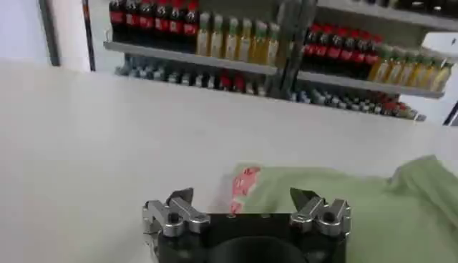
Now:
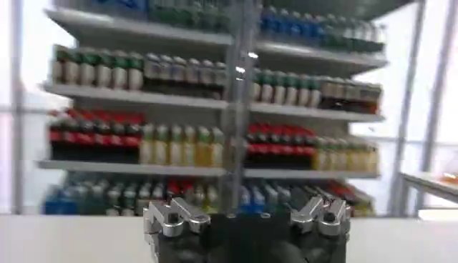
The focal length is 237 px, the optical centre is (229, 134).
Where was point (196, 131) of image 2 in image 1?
[252, 24]
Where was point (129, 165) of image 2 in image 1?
[186, 55]
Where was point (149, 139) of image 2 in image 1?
[205, 29]
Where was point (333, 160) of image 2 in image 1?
[395, 72]
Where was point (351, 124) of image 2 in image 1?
[427, 34]
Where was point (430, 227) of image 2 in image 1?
out of view
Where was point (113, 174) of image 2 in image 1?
[170, 61]
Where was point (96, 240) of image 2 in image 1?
[188, 101]
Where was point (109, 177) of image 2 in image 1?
[166, 64]
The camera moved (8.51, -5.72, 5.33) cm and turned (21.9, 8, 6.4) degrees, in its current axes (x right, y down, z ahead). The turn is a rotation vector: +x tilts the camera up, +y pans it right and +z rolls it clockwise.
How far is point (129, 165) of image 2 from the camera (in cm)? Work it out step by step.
Match in image 1: (186, 55)
Lens distortion: small
Corrected for the turn = (186, 55) rotated by (-21.9, -8, -6.4) degrees = (150, 154)
Parallax in x = 150 - 129 = 21 px
Pixels from centre = 150 - 229 = -79 px
Depth = (focal length × move right - pixels from centre × move ahead) / parallax = (237 × 8.51 - (-79) × 5.33) / 21 = (2016.87 - (-421.07)) / 21 = 2437.94 / 21 = 116.1 cm
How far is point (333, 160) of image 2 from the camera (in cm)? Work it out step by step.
Match in image 1: (395, 72)
Lens distortion: small
Corrected for the turn = (395, 72) rotated by (-21.9, -8, -6.4) degrees = (343, 151)
Parallax in x = 343 - 333 = 10 px
Pixels from centre = 343 - 229 = 114 px
Depth = (focal length × move right - pixels from centre × move ahead) / parallax = (237 × 8.51 - 114 × 5.33) / 10 = (2016.87 - 607.62) / 10 = 1409.25 / 10 = 140.9 cm
